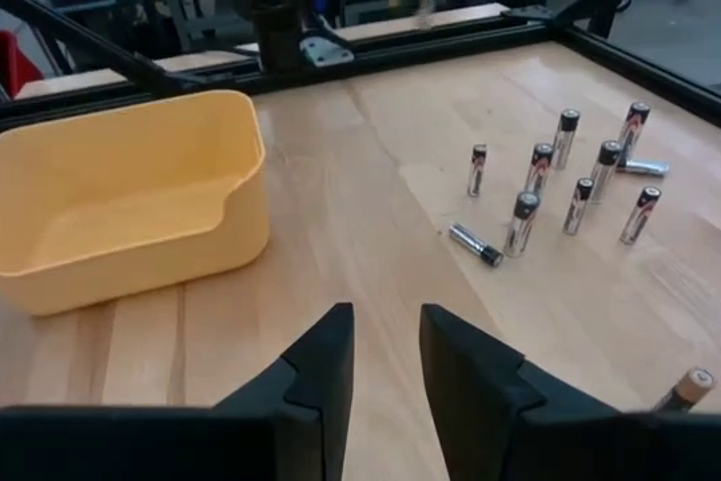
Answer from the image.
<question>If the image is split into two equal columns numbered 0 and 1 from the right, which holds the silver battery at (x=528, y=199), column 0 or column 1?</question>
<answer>Column 0.</answer>
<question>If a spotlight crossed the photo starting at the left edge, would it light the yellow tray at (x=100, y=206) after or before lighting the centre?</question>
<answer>Before.</answer>
